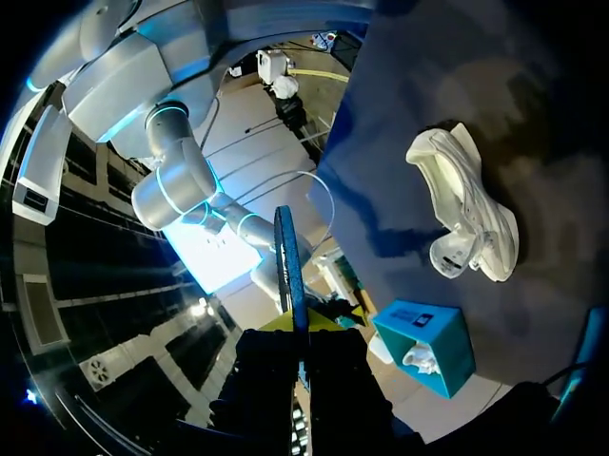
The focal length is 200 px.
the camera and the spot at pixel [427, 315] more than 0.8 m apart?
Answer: No
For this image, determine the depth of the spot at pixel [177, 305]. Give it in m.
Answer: Around 4.16 m
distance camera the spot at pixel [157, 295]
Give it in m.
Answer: Around 3.69 m
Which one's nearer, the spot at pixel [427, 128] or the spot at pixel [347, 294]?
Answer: The spot at pixel [427, 128]
